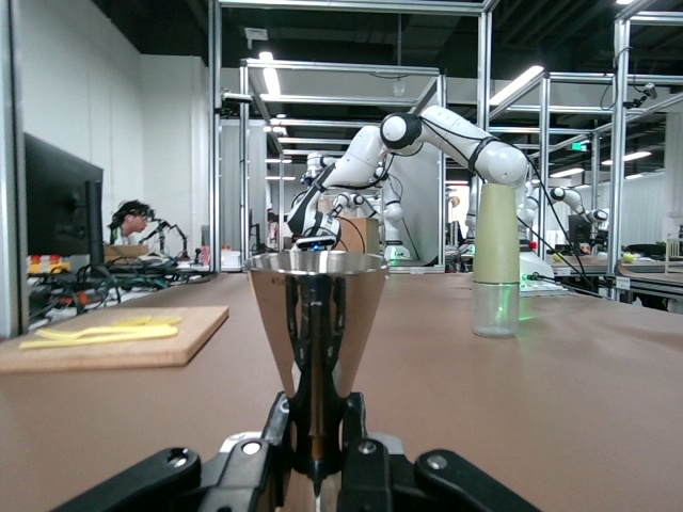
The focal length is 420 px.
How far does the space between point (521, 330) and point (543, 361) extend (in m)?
0.181

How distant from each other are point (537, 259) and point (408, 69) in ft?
5.728

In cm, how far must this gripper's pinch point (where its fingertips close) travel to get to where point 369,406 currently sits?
21.7

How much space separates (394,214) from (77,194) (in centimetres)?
216.3

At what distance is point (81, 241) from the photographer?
132.2 centimetres

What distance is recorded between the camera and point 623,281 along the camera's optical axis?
182.1 cm

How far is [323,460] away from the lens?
128mm

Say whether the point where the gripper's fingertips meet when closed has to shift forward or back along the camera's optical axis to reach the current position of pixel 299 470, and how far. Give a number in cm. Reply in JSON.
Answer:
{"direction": "back", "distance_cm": 3.3}

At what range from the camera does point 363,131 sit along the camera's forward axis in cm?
121.0

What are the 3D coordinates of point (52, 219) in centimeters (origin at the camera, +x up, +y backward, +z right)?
(11.8, -117.4, -83.8)

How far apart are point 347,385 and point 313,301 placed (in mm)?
34

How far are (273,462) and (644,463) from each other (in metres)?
0.277

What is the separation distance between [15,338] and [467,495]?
0.704 m

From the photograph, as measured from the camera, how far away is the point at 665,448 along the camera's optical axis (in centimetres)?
29.3

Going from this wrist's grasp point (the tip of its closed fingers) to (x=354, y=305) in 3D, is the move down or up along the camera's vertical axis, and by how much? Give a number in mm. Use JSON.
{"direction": "up", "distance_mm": 50}

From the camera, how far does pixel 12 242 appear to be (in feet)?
1.913

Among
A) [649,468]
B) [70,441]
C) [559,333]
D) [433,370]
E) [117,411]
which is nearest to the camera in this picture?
[649,468]

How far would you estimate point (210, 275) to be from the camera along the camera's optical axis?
66.72 inches

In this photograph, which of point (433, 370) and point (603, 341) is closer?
point (433, 370)

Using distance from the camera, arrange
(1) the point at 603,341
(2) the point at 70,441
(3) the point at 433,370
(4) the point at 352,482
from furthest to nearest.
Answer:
(1) the point at 603,341 → (3) the point at 433,370 → (2) the point at 70,441 → (4) the point at 352,482

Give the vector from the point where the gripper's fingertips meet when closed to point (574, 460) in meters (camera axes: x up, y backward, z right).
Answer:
(-0.073, -0.113, 0.166)

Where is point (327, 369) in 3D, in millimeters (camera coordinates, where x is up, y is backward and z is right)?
(-32, -119, -5)

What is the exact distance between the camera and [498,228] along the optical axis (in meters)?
0.626

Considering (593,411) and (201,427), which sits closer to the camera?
(201,427)

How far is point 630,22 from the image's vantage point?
1757mm

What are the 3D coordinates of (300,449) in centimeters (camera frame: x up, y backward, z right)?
(-6.0, -13.1, -1.4)

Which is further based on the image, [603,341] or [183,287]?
[183,287]
